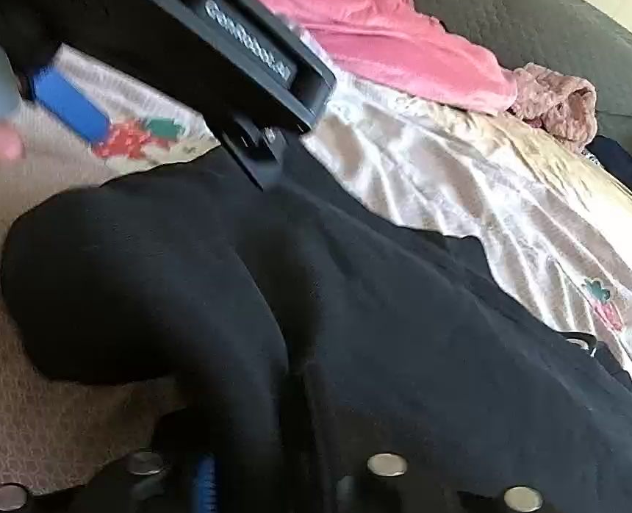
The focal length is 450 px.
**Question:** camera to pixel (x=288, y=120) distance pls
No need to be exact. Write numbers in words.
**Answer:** Four inches

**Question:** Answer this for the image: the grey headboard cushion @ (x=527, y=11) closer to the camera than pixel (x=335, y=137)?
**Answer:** No

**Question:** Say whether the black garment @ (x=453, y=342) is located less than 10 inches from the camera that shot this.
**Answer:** Yes

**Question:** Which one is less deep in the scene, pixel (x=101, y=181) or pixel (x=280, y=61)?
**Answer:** Pixel (x=280, y=61)

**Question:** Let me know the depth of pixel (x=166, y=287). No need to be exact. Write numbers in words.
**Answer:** Four inches

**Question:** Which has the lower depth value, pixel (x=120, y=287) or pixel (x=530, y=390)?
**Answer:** Pixel (x=120, y=287)

